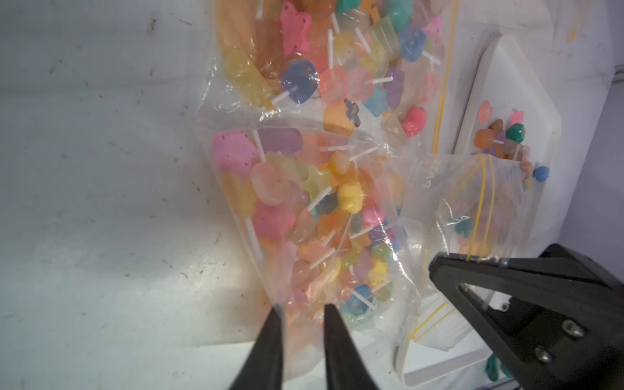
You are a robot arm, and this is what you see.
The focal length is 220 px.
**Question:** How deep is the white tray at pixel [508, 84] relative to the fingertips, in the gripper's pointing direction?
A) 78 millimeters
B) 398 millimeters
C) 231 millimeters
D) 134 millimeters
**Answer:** C

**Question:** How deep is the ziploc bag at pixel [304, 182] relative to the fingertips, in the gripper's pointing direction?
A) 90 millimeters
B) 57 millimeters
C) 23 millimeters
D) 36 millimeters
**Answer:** B

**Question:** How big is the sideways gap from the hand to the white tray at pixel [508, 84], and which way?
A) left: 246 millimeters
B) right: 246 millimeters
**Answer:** B

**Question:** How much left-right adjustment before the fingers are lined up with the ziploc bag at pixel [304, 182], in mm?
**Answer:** Left: 2 millimeters.

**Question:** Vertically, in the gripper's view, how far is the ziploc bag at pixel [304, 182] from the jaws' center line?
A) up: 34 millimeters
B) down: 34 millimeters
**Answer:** A

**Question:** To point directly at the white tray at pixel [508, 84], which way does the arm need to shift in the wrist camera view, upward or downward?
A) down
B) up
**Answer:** B

